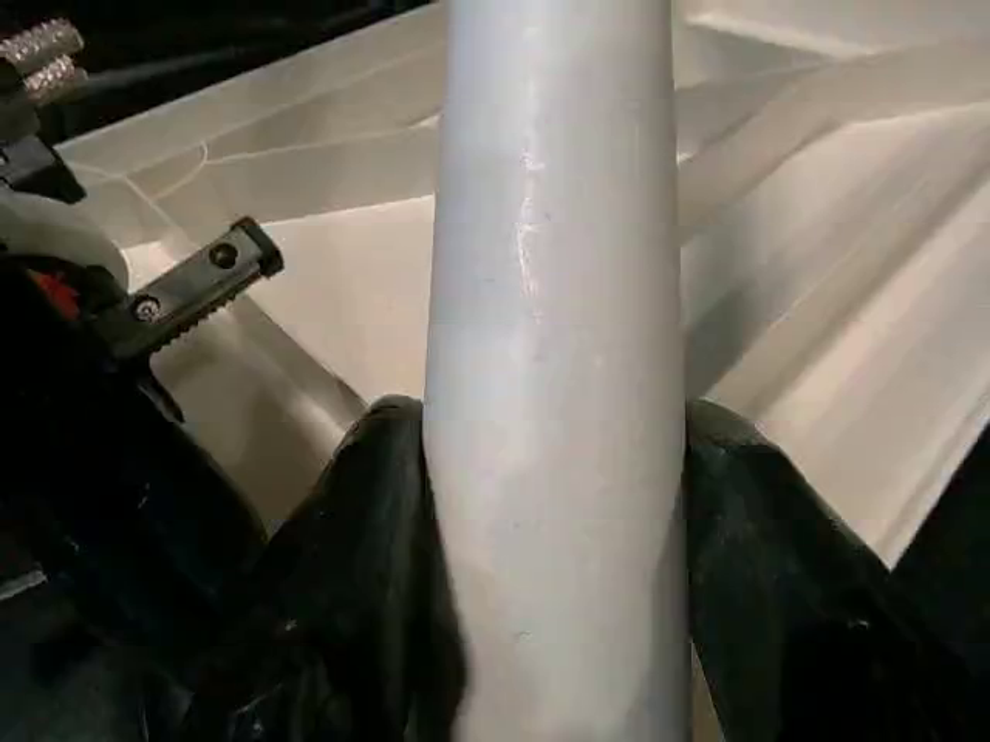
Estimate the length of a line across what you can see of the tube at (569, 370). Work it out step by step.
Real size ≈ 4.0 cm
Endpoints: (428, 373), (683, 369)
Size in the image = √((683 - 428)² + (373 - 369)²) = 255 px
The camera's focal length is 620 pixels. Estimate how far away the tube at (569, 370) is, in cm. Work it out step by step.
Depth = focal length × real size / size in the image = 620 × 4.0 / 255 = 9.7 cm
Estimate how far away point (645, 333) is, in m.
0.09
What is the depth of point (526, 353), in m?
0.09
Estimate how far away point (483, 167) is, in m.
0.10
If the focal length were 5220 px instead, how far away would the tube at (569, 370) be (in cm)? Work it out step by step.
Depth = focal length × real size / size in the image = 5220 × 4.0 / 255 = 81.9 cm
